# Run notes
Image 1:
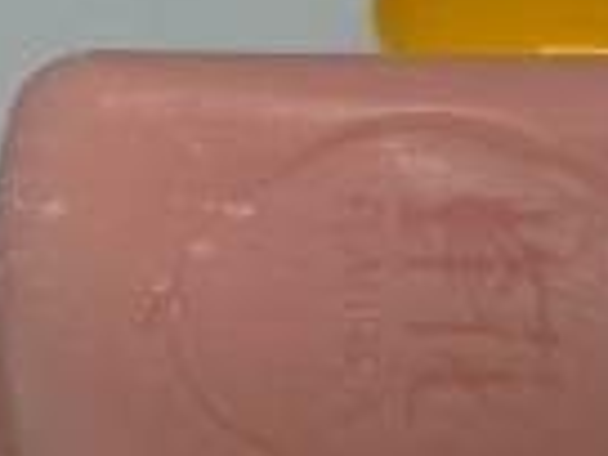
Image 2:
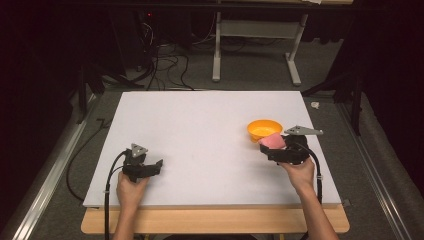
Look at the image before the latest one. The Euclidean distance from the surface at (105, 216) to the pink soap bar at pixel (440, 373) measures 0.029 meters.
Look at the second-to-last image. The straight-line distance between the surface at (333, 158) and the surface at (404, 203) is 0.007 meters.
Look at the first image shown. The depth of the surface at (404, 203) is 0.077 meters.
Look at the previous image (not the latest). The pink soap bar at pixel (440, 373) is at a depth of 0.073 meters.
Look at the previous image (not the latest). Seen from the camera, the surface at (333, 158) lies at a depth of 0.079 meters.
